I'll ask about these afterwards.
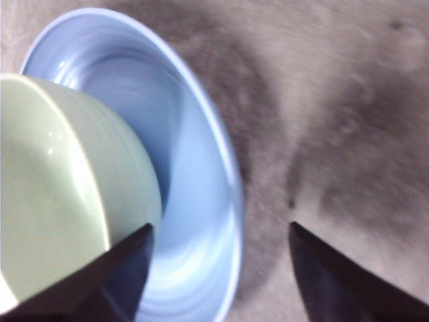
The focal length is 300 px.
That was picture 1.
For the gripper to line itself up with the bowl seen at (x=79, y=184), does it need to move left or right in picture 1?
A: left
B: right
A
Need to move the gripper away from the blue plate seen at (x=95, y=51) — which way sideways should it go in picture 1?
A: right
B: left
A
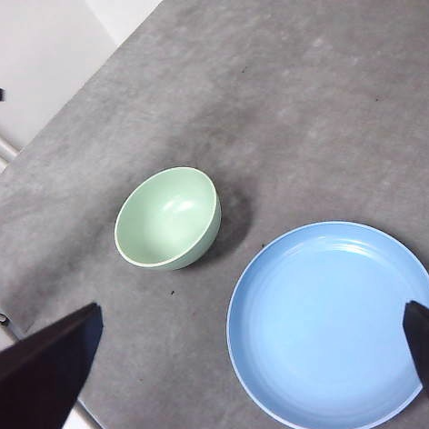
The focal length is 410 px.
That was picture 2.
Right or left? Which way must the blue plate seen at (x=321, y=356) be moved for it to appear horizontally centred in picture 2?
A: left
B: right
A
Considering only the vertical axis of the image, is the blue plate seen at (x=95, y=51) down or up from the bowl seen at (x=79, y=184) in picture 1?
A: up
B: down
A
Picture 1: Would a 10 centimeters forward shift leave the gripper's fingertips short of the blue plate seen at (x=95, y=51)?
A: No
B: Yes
A
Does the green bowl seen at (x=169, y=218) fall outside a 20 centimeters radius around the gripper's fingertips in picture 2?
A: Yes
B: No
A
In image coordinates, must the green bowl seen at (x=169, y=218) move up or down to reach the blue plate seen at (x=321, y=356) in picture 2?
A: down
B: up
A
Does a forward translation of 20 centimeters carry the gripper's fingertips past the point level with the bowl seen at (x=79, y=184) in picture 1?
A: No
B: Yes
B
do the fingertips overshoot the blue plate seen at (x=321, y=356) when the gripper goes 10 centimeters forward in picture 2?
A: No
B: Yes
A
